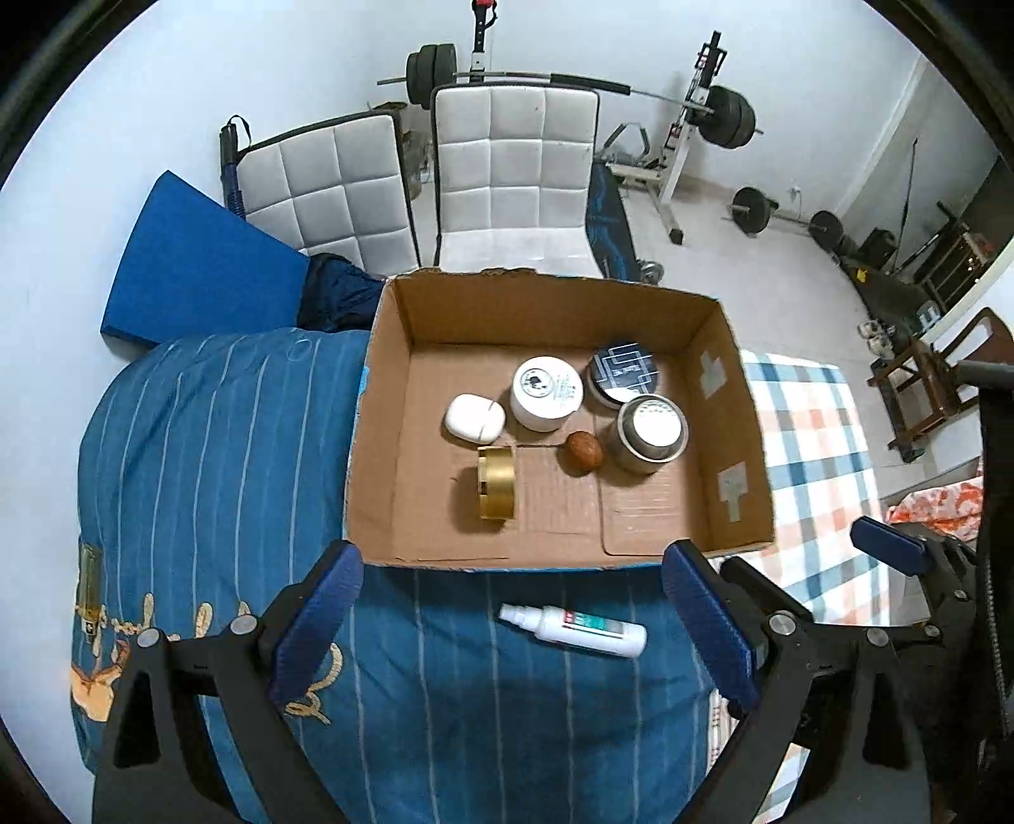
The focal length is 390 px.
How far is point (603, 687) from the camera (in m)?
0.287
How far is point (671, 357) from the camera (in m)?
0.414
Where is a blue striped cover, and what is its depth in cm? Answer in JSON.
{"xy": [208, 456], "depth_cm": 32.8}
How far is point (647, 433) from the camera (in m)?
0.325
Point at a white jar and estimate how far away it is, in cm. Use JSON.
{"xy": [547, 394], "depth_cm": 35.5}
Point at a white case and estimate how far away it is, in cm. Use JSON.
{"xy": [475, 417], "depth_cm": 35.6}
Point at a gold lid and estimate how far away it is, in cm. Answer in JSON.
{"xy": [499, 483], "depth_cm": 30.6}
